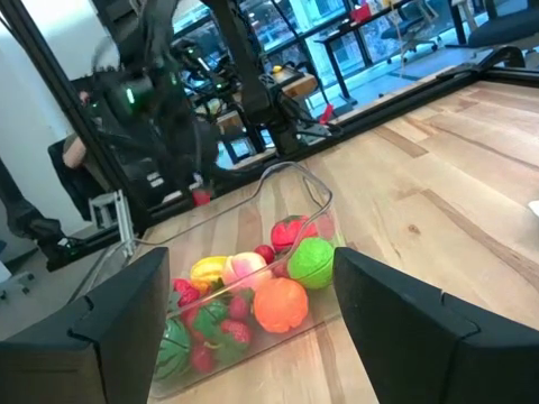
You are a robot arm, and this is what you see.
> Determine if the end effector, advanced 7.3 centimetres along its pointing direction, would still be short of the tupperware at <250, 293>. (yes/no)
yes
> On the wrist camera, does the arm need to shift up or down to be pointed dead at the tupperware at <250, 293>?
Needs to go down.
